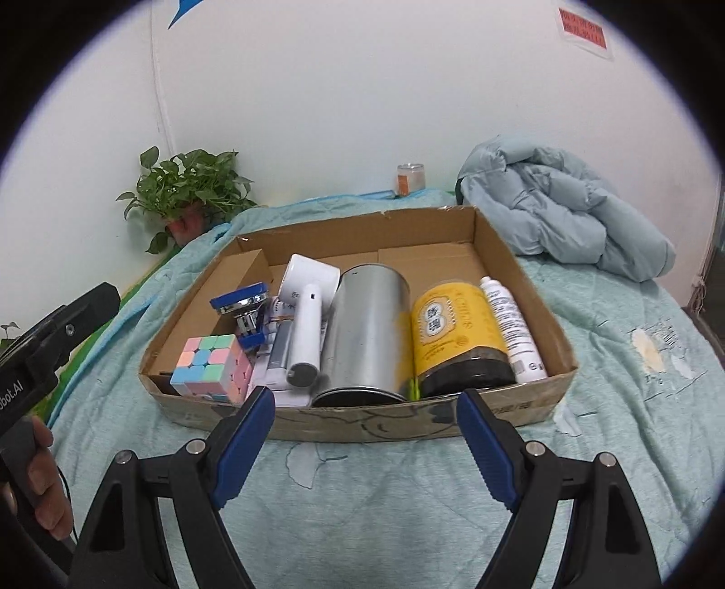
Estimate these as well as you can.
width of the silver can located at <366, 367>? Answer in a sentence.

The physical width of the silver can located at <366, 367> comes out to 3 inches.

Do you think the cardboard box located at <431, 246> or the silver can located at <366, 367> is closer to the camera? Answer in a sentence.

Of the two, the cardboard box located at <431, 246> and the silver can located at <366, 367>, the one nearest the camera is the silver can.

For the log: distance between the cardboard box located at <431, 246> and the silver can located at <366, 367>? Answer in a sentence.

Going straight from the cardboard box located at <431, 246> to the silver can located at <366, 367> covers 13 inches.

